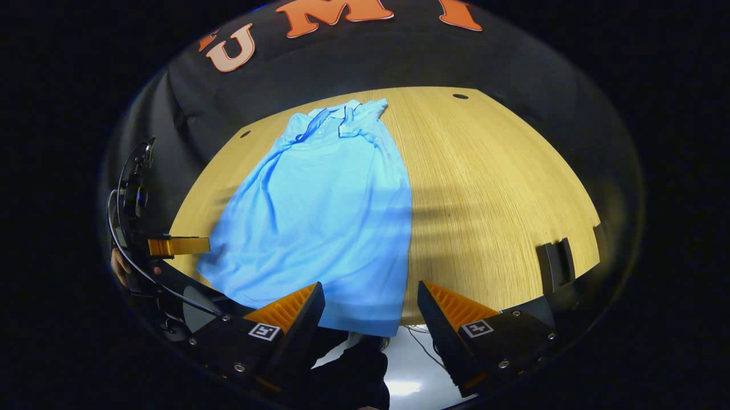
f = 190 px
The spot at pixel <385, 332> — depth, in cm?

Roughly 13.6 centimetres.

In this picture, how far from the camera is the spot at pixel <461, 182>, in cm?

Around 22.1 centimetres.

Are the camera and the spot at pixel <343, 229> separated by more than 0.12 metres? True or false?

True

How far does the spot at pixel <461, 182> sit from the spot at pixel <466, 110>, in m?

About 0.307 metres.

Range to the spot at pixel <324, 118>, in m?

Maybe 0.403 metres.

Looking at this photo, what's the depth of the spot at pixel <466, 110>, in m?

I'd say 0.349 metres.

